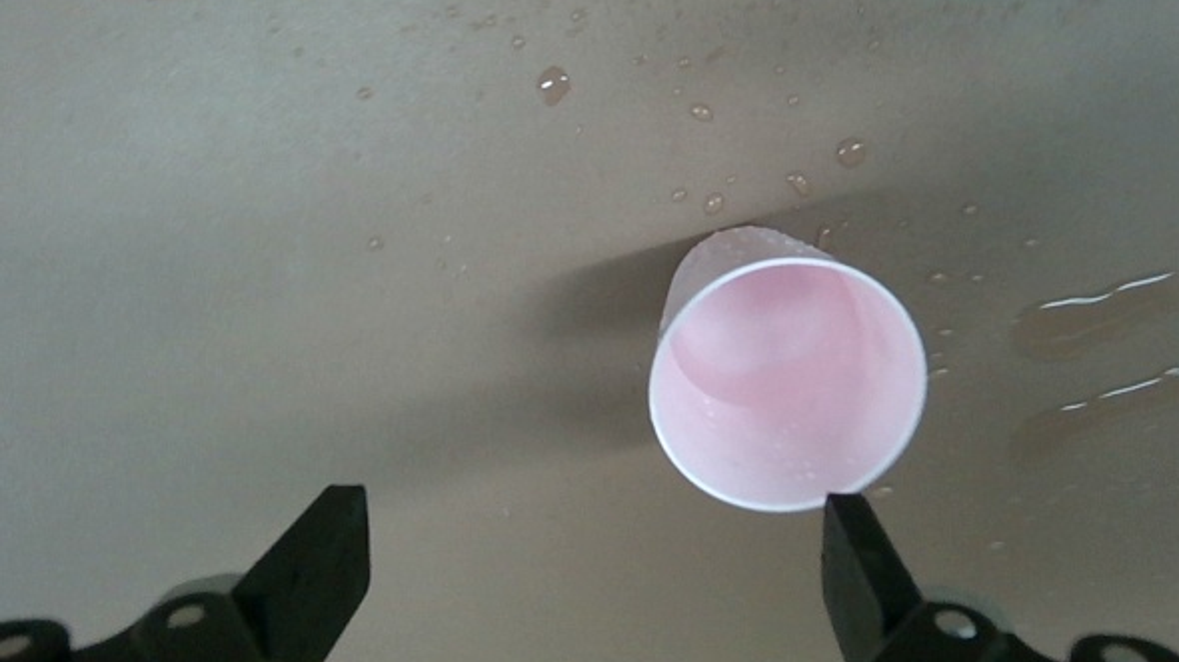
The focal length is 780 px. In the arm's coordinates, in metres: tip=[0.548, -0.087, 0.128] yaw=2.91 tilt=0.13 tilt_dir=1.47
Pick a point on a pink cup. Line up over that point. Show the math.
Pink cup: at (788, 383)
Going straight down, the gripper lands at: (612, 328)
Gap right in the picture ≈ 0.065 m
Gap up in the picture ≈ -0.017 m
Picture right, in the arm's axes = (cos(yaw), sin(yaw)) = (cos(2.91), sin(2.91)) = (-0.973, 0.230)
Picture up, in the arm's axes = (-sin(yaw), cos(yaw)) = (-0.230, -0.973)
Move = gap right × picture right + gap up × picture up = 0.065 × (-0.973, 0.230) + (-0.017) × (-0.230, -0.973) = (-0.059, 0.031) m
Goal = tip + move = (0.548, -0.087) + (-0.059, 0.031) = (0.489, -0.056) m
Distance to move = √((-0.059)² + 0.031²) = 0.067 m
Lined up already (within 0.02 m)? 0.067 ≥ 0.02, so no
